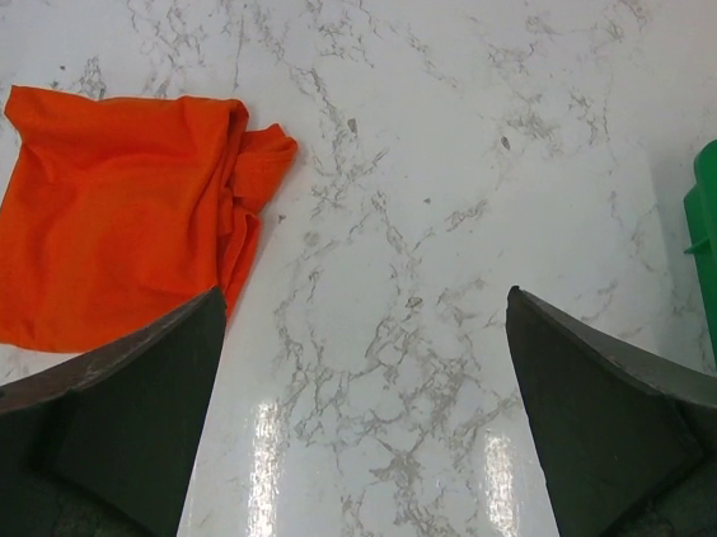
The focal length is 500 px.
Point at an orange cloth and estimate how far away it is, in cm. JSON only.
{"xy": [134, 201], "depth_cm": 38.6}
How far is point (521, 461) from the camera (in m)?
0.325
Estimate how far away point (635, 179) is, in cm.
37.9
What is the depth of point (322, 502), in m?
0.332
